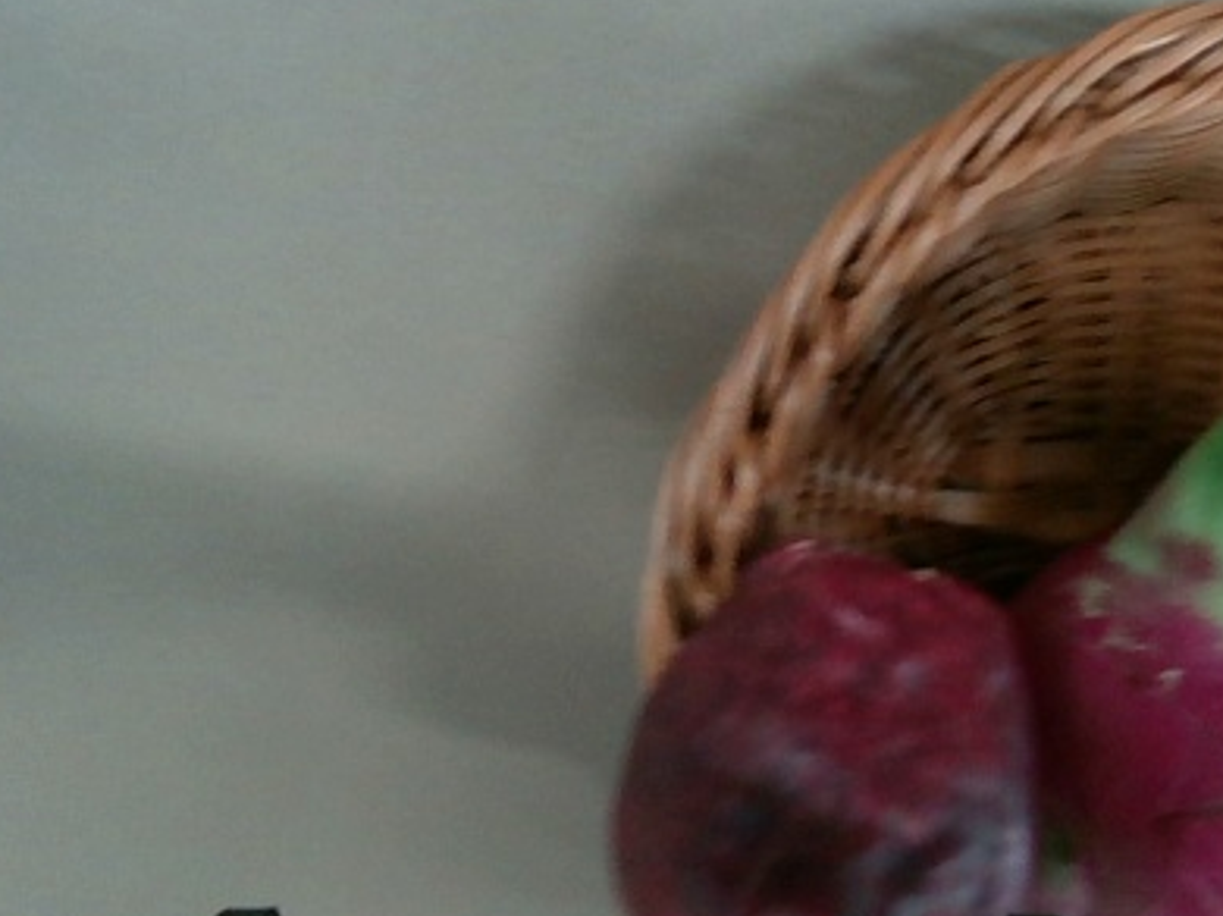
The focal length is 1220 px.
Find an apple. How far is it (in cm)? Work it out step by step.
Location: (829, 798)
Endpoints: (629, 756), (1037, 858)
Apparent size = sqrt((1037 - 629)^2 + (858 - 756)^2) = 421 px
Physical size: about 6.6 cm
Distance = focal length * physical size / apparent size = 1220 * 6.6 / 421 = 19.1 cm
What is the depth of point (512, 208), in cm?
26.3
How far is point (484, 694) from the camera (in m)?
0.301
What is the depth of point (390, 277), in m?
0.263
